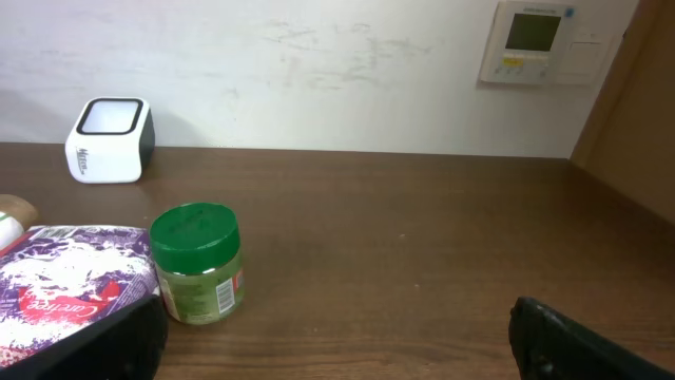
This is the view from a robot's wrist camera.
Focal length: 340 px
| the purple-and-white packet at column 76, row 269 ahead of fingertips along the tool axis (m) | 0.128 |
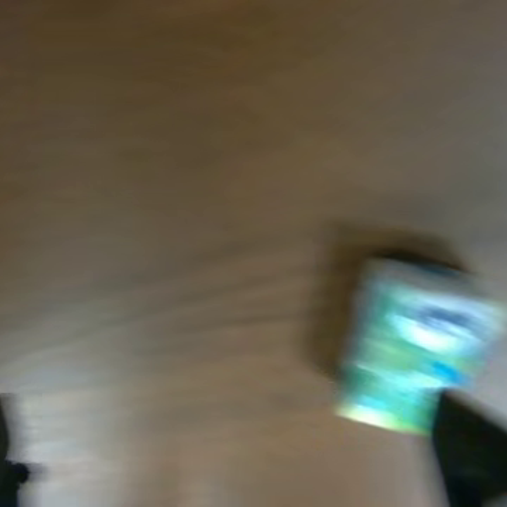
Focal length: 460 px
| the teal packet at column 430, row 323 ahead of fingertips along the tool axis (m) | 0.079 |
